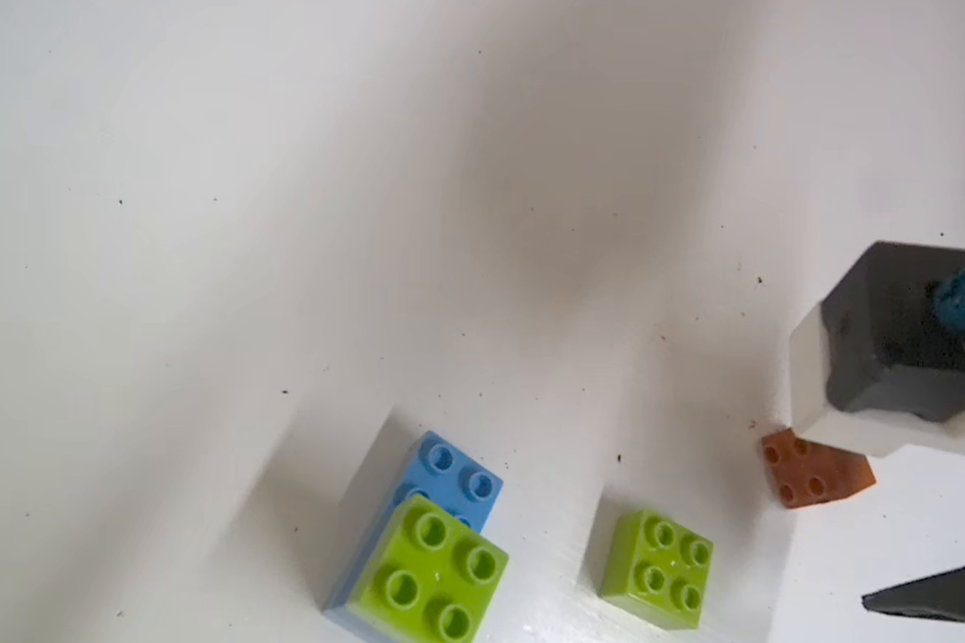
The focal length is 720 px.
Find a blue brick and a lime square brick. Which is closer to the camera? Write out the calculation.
Blue brick: pixel (444, 472), depth ≈ 23.4 cm
Lime square brick: pixel (659, 561), depth ≈ 26.2 cm
Comparison: 23.4 < 26.2
Answer: blue brick
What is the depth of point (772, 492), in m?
0.31
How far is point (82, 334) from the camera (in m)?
0.23
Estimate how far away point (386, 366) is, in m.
0.26
